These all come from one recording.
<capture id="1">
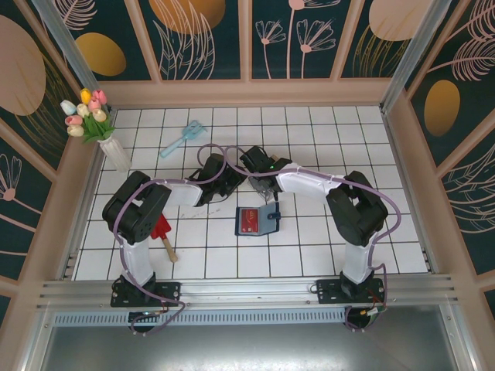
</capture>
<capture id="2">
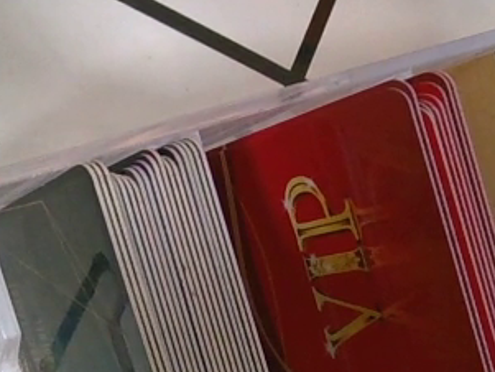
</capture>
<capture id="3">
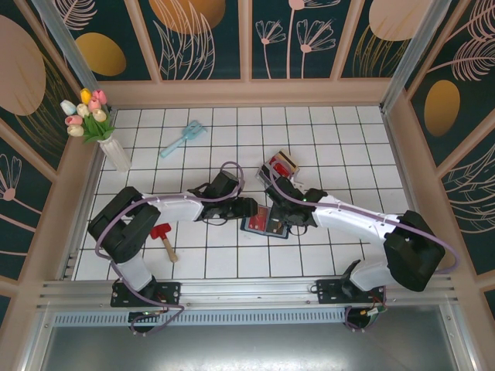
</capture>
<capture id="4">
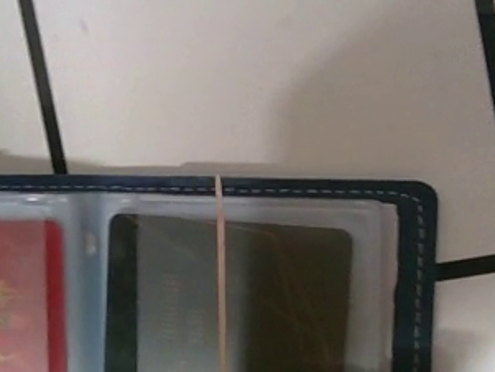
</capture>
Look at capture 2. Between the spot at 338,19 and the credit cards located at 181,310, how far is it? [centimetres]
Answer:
9.7
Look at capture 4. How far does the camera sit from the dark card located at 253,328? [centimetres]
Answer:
14.0
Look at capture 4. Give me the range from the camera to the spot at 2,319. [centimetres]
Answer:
14.4
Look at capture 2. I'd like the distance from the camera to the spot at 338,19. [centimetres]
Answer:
16.2
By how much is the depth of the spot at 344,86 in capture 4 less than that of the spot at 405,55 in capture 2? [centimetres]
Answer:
2.3
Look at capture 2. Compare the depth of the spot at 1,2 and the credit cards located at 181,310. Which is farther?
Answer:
spot at 1,2
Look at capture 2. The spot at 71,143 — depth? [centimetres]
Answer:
14.0
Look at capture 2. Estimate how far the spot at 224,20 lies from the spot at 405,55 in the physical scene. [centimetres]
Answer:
4.7
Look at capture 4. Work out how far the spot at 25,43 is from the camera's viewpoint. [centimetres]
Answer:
15.6
